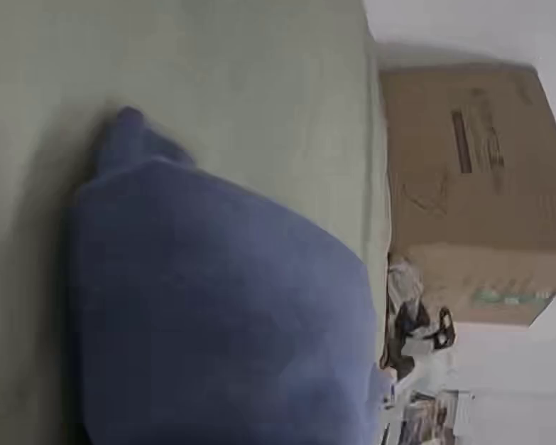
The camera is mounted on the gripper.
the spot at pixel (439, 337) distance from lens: 83 centimetres.
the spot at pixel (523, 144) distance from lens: 94 centimetres.
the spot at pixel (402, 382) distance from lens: 82 centimetres.
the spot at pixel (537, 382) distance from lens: 267 centimetres.
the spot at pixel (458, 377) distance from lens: 287 centimetres.
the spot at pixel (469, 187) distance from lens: 92 centimetres.
